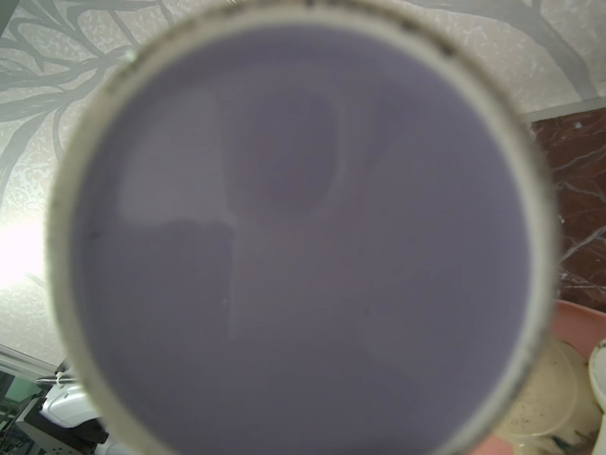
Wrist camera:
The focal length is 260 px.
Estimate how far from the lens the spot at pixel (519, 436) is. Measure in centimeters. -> Maybe 21.8 cm.
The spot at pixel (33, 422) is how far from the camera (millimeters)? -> Approximately 294 mm.
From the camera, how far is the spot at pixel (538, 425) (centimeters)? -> Estimated at 21.0 cm.
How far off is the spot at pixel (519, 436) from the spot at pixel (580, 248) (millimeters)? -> It's about 215 mm.
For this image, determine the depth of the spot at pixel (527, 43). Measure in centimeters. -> 39.7 cm from the camera.
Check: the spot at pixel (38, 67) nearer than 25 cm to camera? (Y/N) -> N.
